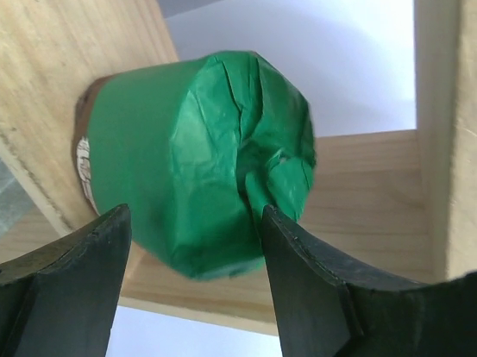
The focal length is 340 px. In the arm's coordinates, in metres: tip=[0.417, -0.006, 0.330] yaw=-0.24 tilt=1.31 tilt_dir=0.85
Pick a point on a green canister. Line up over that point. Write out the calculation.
Green canister: at (192, 155)
Where the gripper would land: (195, 212)
Error right in the image ≈ -0.011 m
Error up in the image ≈ 0.023 m
Image right, in the arm's axes = (cos(yaw), sin(yaw)) = (cos(-0.24), sin(-0.24)) = (0.971, -0.238)
Image up, in the arm's axes = (-sin(yaw), cos(yaw)) = (0.238, 0.971)
Move = error right · image right + error up · image up = -0.011 · (0.971, -0.238) + 0.023 · (0.238, 0.971) = (-0.005, 0.025) m
Target = tip + move = (0.417, -0.006) + (-0.005, 0.025) = (0.412, 0.019) m
Distance to move = √((-0.005)² + 0.025²) = 0.025 m
Already lined up (within 0.02 m)? 0.025 ≥ 0.02, so no
